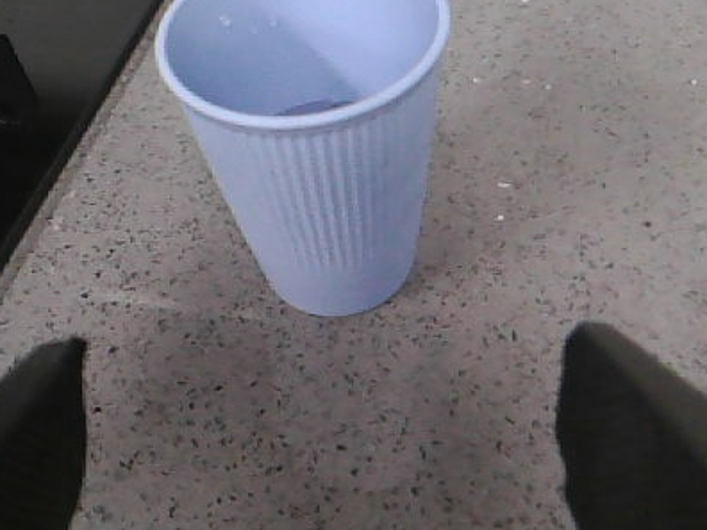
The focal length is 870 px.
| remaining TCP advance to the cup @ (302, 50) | 17.8 cm |
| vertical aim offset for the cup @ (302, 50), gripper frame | 0.4 cm up |
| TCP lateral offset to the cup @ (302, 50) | 0.6 cm to the left |
